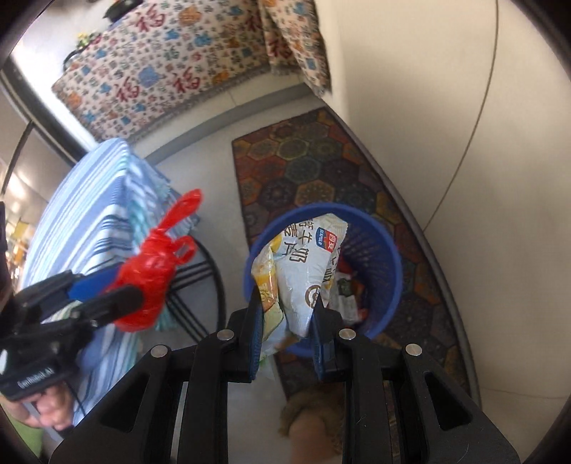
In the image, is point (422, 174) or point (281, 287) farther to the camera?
point (422, 174)

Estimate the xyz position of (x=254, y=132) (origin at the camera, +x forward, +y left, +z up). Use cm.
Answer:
(93.5, 13.2, 48.1)

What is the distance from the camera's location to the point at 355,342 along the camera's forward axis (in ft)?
0.257

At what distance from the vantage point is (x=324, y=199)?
2.266 feet

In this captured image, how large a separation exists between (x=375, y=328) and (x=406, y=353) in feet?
0.812

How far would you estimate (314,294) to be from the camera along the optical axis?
0.356ft

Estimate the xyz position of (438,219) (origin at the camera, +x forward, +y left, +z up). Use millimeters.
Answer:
(378, -324, 36)

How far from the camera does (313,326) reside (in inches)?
3.78

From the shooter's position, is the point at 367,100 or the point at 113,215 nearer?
the point at 113,215

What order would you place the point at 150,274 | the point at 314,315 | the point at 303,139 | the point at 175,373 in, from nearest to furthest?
the point at 175,373 < the point at 314,315 < the point at 150,274 < the point at 303,139

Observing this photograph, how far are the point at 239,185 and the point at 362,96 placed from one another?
534mm

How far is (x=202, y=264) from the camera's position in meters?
0.661

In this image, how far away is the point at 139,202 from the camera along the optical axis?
319 mm

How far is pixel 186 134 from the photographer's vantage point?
954 mm

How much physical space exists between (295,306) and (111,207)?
0.286 metres

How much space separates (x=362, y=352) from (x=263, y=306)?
55 millimetres

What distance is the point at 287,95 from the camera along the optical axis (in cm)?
93.7
